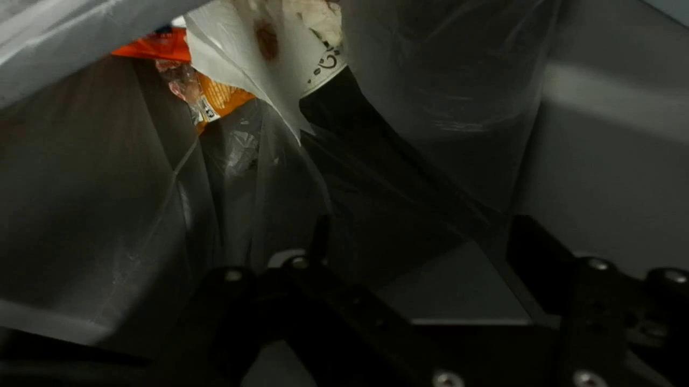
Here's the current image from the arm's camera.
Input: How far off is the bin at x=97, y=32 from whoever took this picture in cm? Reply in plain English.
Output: Seen from the camera, the bin at x=97, y=32 lies at a depth of 14.6 cm.
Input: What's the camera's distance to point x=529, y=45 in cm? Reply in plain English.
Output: Point x=529, y=45 sits 24.9 cm from the camera.
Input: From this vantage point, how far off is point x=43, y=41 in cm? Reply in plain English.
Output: Seen from the camera, point x=43, y=41 lies at a depth of 14.1 cm.
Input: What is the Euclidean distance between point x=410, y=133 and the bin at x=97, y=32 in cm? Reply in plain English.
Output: Between point x=410, y=133 and the bin at x=97, y=32, the distance is 25.1 cm.
